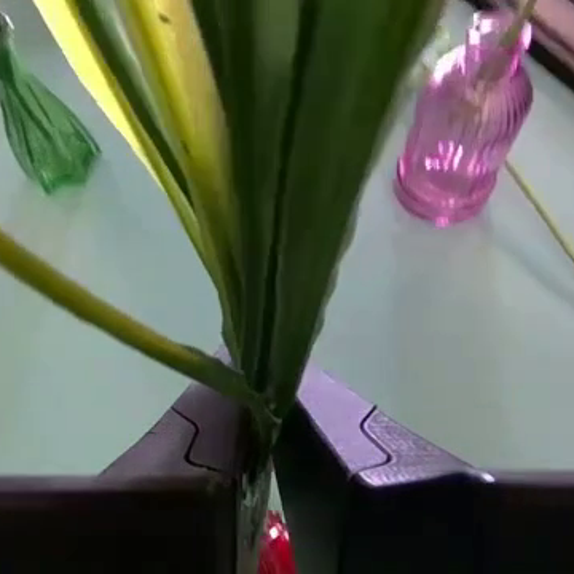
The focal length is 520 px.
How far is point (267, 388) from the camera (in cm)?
8.2
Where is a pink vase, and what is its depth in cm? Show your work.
Position in the image: (479, 93)
Endpoints: (421, 94), (514, 138)
Size in the image = √((514 - 421)² + (138 - 94)²) = 103 px
Physical size ≈ 5.8 cm
Distance from the camera = focal length · physical size / size in the image = 520 · 5.8 / 103 = 29.3 cm
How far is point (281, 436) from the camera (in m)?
0.084
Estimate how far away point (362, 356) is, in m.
0.327
